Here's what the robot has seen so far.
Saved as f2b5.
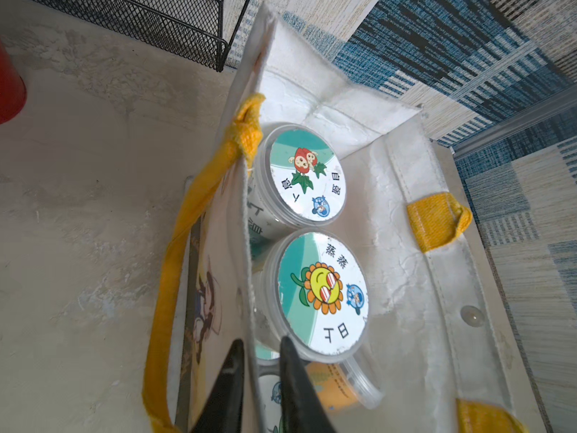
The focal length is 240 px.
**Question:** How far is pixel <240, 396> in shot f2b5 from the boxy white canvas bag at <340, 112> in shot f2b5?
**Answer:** 21 centimeters

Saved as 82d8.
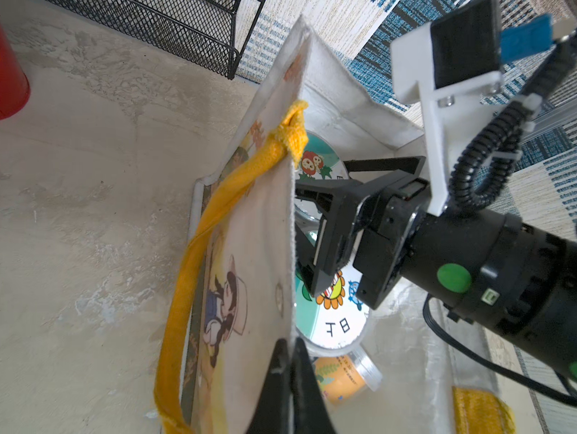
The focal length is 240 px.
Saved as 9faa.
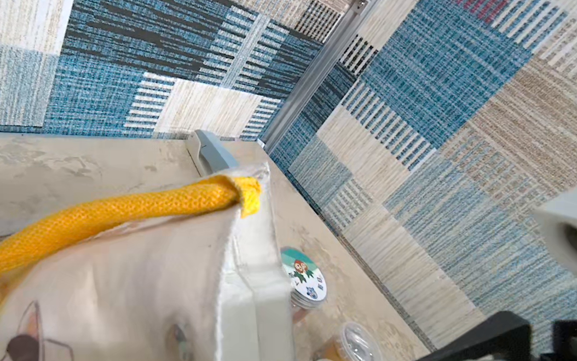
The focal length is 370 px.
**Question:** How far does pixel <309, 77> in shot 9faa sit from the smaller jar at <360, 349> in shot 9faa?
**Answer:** 56 centimeters

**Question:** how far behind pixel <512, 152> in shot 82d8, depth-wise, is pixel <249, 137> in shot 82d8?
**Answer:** 5 centimeters

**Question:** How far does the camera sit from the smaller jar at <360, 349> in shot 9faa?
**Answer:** 50 centimeters

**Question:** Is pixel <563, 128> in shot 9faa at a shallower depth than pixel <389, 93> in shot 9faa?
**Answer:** yep

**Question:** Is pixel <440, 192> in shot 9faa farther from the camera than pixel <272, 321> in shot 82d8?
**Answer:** yep

